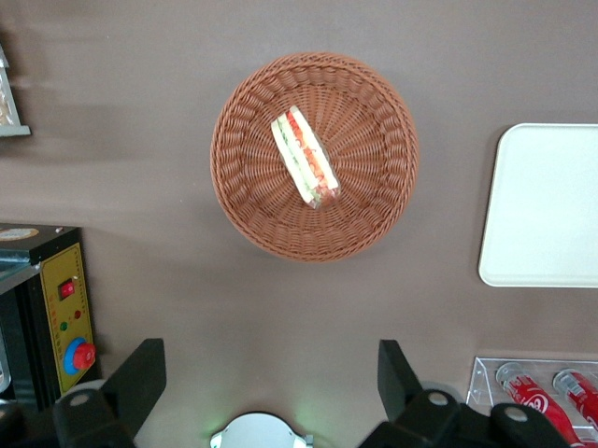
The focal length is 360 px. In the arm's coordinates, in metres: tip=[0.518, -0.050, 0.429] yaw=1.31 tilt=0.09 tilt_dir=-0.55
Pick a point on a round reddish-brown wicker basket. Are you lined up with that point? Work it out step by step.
Round reddish-brown wicker basket: pixel (374, 168)
Spot straight below the gripper: (298, 196)
Error right in the picture ≈ 0.115 m
Error up in the picture ≈ 0.041 m
Picture right, in the arm's axes = (cos(yaw), sin(yaw)) = (cos(1.31), sin(1.31)) = (0.258, 0.966)
Picture up, in the arm's axes = (-sin(yaw), cos(yaw)) = (-0.966, 0.258)
Move = error right × picture right + error up × picture up = 0.115 × (0.258, 0.966) + 0.041 × (-0.966, 0.258) = (-0.010, 0.122) m
Target = tip + move = (0.518, -0.050) + (-0.010, 0.122) = (0.508, 0.072) m
Distance to move = √((-0.010)² + 0.122²) = 0.122 m
Lined up (within 0.02 m)? 0.122 ≥ 0.02, so no
